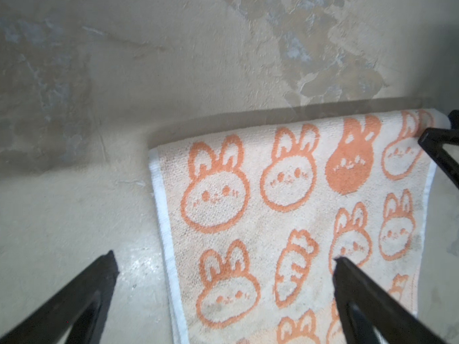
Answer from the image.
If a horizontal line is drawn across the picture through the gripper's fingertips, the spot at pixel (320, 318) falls below it.
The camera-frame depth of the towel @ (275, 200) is 178mm.
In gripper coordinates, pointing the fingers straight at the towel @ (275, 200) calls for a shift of 42mm right and 30mm down.
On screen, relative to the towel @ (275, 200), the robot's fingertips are lower.
